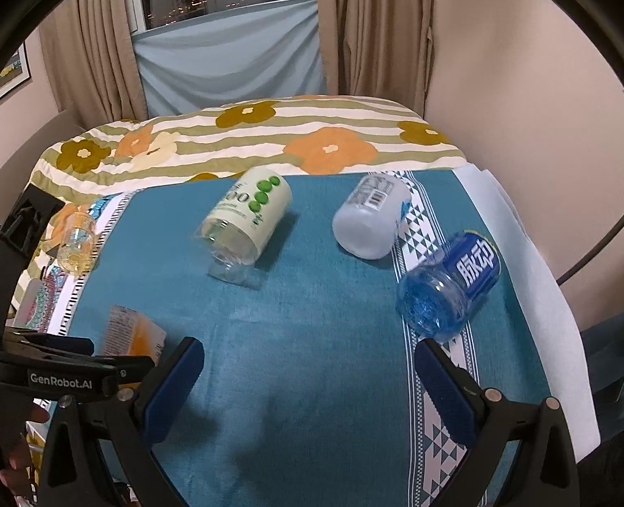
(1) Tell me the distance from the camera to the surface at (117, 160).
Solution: about 83.3 cm
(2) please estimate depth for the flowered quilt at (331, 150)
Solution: about 72.3 cm
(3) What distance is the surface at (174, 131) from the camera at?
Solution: about 87.1 cm
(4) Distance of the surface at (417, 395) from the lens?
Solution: about 16.6 cm
